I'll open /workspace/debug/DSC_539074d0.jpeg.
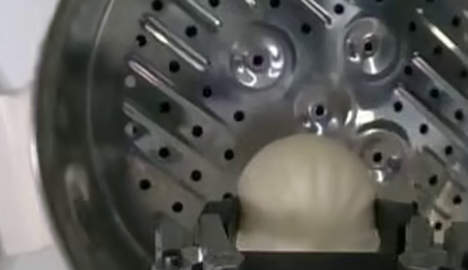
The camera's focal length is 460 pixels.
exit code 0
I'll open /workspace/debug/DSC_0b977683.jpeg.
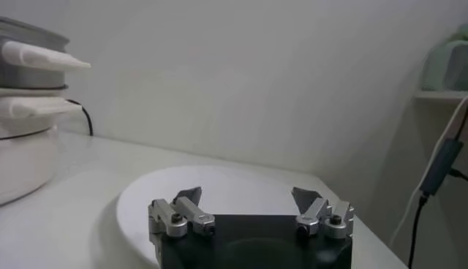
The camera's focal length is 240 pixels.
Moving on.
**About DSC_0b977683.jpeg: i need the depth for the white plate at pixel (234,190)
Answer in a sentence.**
The estimated depth of the white plate at pixel (234,190) from the camera is 0.469 m.

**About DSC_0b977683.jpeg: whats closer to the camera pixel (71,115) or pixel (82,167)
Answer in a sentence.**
Of the two, pixel (71,115) and pixel (82,167), the one nearest the camera is pixel (82,167).

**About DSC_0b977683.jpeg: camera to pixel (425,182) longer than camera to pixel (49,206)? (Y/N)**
Y.

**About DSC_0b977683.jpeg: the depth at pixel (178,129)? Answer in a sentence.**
Pixel (178,129) lies at roughly 0.668 m from the camera.

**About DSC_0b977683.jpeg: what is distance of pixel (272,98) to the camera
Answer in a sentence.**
Pixel (272,98) appears at a camera distance of 0.669 m.

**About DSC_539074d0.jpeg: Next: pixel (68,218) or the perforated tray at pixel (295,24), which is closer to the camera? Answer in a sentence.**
Between the perforated tray at pixel (295,24) and pixel (68,218), the nearer to the camera turns out to be pixel (68,218).

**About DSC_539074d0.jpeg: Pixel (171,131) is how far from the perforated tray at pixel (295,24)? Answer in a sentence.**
Between the perforated tray at pixel (295,24) and pixel (171,131), the distance is 0.099 m.

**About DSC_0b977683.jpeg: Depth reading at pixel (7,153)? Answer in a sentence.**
The image puts pixel (7,153) at a depth of 0.281 m.

